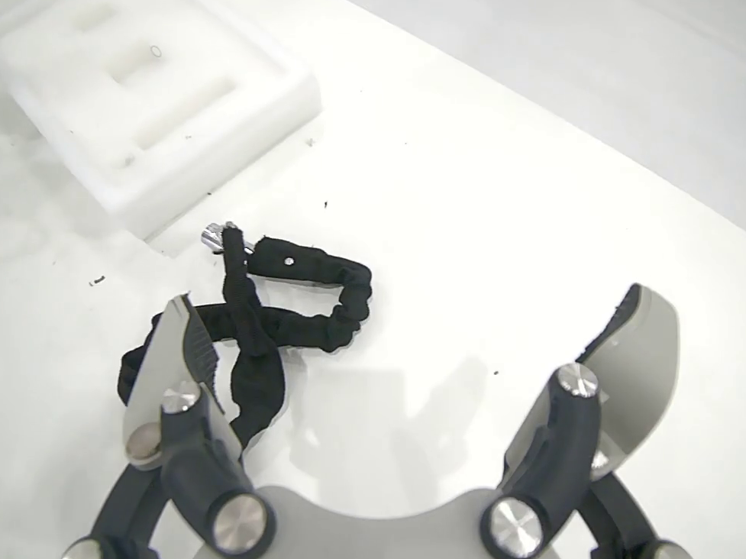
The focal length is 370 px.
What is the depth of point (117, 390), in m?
0.235
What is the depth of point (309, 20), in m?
0.396
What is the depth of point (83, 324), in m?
0.266
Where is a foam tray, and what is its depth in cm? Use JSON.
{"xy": [275, 85], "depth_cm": 30.9}
